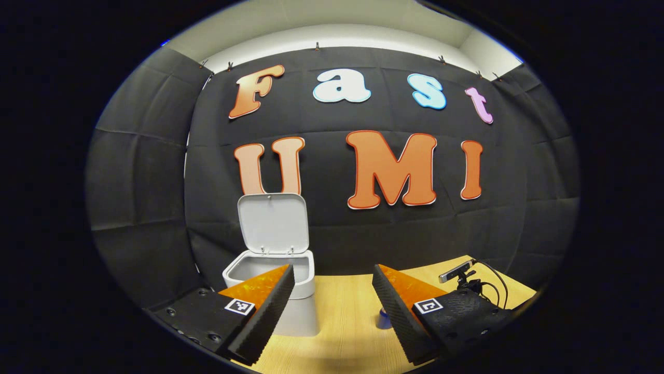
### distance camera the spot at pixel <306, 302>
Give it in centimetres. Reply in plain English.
Depth: 30.1 centimetres.

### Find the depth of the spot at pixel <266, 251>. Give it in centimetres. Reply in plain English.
About 48.1 centimetres.

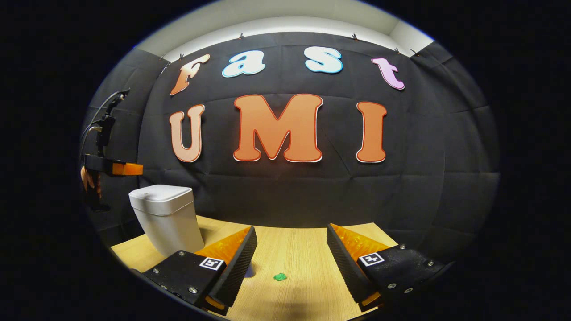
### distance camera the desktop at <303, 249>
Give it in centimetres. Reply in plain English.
Depth: 48.3 centimetres.

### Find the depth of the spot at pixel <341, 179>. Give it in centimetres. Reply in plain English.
About 59.7 centimetres.

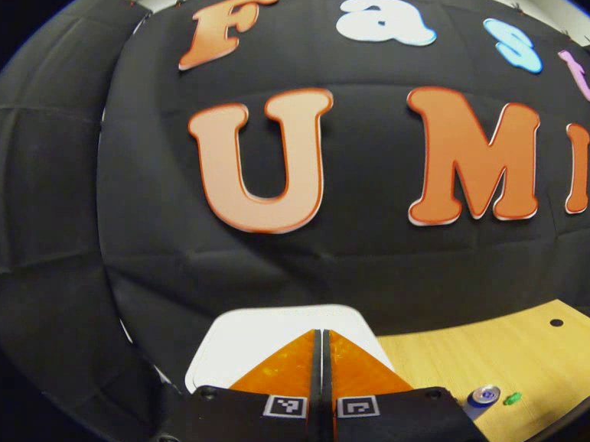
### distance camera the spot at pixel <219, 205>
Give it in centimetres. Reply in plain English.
Depth: 55.4 centimetres.

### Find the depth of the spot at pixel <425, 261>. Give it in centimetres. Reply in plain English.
About 51.0 centimetres.

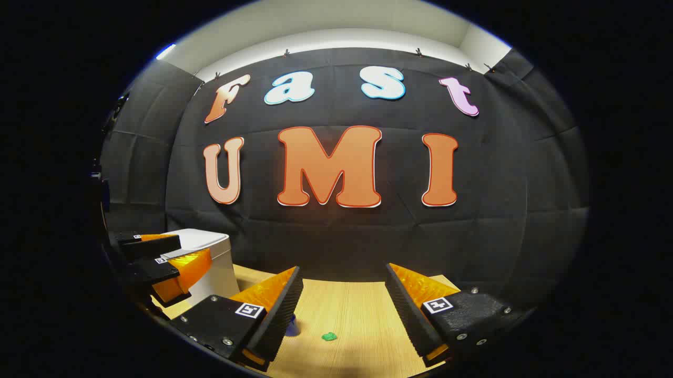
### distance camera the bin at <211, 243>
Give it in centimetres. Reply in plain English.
Depth: 34.2 centimetres.

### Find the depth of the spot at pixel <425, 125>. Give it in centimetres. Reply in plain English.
About 55.2 centimetres.

